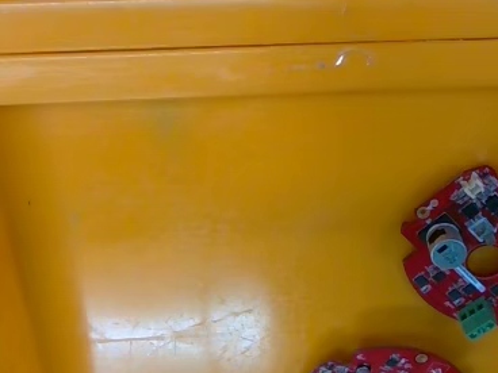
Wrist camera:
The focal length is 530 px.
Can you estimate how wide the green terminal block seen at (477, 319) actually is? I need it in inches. 0.7 inches wide.
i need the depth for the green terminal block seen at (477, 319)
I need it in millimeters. I'd estimate 262 millimeters.
